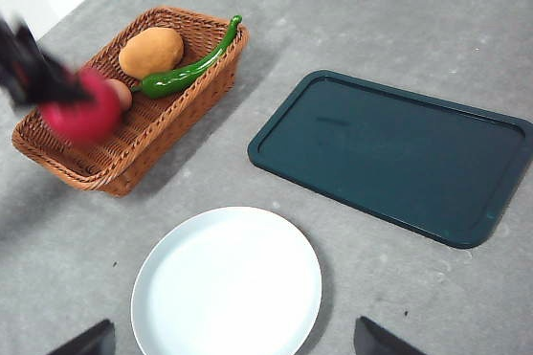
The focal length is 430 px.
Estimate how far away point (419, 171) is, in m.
0.436
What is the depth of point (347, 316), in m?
0.381
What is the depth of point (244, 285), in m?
0.418
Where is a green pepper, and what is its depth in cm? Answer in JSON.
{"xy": [191, 65], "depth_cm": 55.7}
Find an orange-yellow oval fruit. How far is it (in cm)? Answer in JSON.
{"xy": [150, 53], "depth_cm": 57.5}
